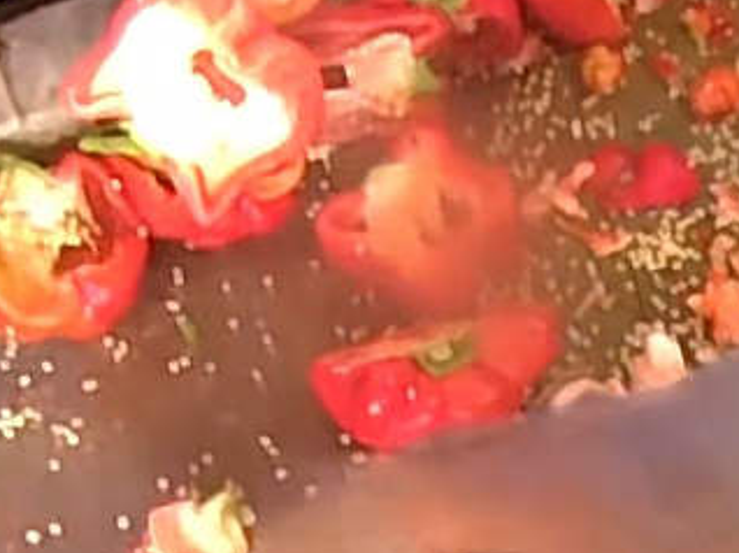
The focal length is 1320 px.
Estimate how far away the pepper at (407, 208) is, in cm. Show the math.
Edges: (362, 283), (499, 164)
True span ≈ 8.0 cm
Span in the image = sqrt((499 - 362)^2 + (283 - 164)^2) = 181 px
Depth = focal length * true span / span in the image = 1320 * 8.0 / 181 = 58.3 cm
